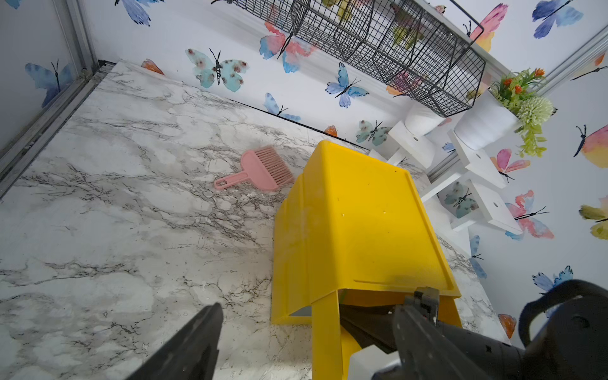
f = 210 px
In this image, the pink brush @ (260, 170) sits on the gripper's left.
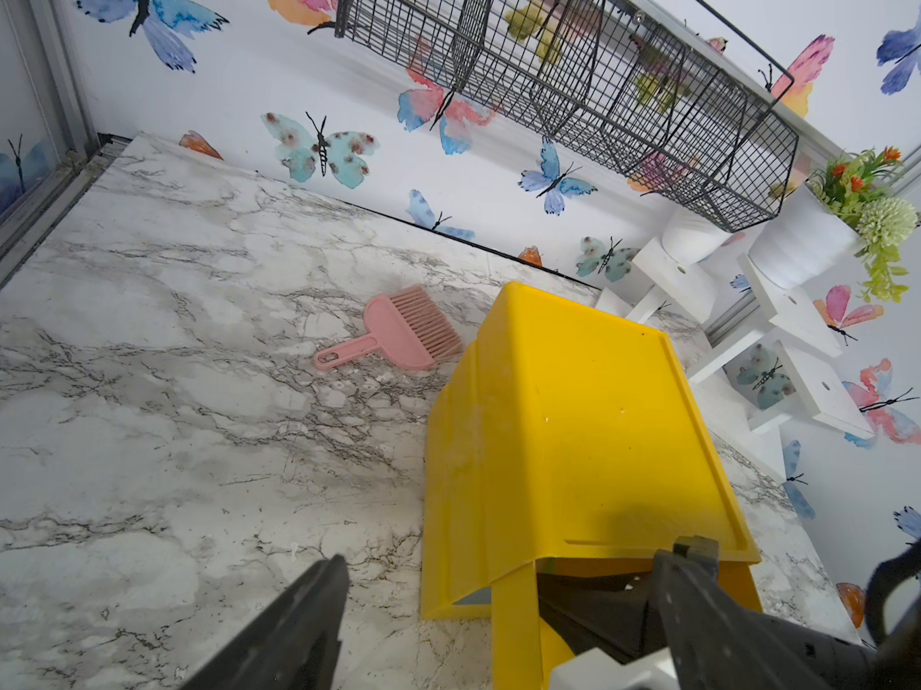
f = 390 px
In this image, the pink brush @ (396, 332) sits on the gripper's left.
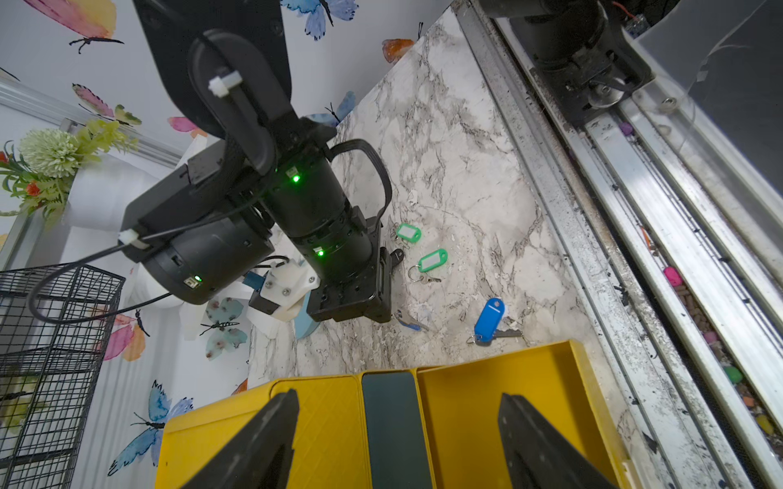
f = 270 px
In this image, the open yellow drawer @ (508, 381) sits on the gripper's right.
